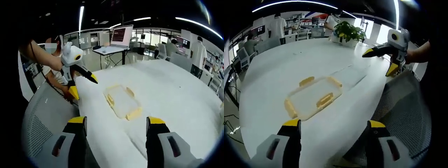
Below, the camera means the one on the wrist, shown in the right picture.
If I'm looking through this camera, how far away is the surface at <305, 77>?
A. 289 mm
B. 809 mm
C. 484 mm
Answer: A
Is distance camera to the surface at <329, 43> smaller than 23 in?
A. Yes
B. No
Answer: B
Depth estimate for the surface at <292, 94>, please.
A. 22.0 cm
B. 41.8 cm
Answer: A
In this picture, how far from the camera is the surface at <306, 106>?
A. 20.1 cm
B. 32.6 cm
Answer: A
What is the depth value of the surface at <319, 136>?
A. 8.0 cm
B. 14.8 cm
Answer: B
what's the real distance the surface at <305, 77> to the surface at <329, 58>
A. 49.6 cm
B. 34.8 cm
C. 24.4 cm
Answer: C
